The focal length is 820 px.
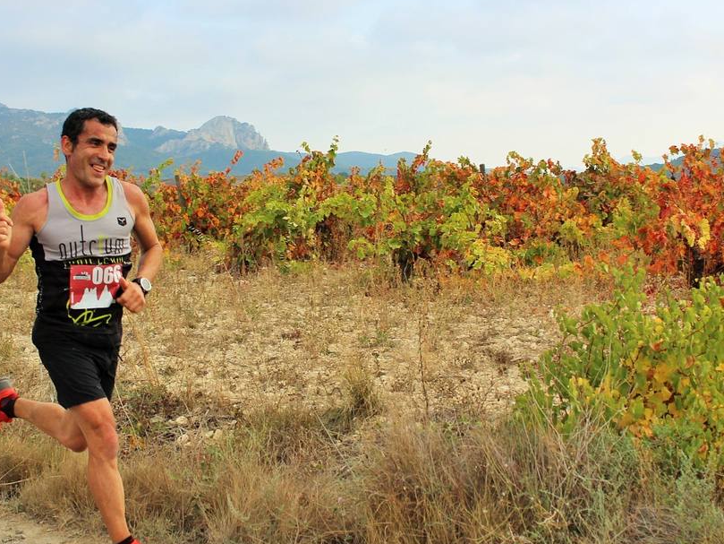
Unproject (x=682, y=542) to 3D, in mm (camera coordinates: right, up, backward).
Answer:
(1152, -974, -3073)

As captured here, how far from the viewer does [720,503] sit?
3.33 metres

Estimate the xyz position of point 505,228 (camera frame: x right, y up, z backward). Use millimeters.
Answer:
(1521, 471, -8892)

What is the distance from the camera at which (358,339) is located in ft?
20.7

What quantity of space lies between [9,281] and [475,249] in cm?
501

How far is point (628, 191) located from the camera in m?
9.69

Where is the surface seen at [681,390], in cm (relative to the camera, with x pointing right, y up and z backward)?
(133, -49, -354)

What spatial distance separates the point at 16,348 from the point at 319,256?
12.6 ft

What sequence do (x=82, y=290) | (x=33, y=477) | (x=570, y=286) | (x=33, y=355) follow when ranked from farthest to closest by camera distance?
1. (x=570, y=286)
2. (x=33, y=355)
3. (x=33, y=477)
4. (x=82, y=290)

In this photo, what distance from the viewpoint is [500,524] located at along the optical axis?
3266 mm

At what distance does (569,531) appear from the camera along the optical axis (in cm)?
329

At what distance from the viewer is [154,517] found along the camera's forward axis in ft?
12.7

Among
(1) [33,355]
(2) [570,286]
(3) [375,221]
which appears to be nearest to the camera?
(1) [33,355]

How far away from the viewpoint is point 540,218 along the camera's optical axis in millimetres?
8983

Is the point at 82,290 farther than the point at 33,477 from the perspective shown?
No

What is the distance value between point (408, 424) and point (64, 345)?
1590 millimetres

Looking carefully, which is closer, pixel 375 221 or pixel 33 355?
pixel 33 355

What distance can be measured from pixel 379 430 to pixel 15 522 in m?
1.90

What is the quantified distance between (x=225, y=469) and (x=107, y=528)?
0.74 metres

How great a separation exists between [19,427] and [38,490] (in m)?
0.94

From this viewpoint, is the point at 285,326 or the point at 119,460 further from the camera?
the point at 285,326

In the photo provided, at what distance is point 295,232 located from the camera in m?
9.28

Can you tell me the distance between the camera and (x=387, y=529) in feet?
11.3
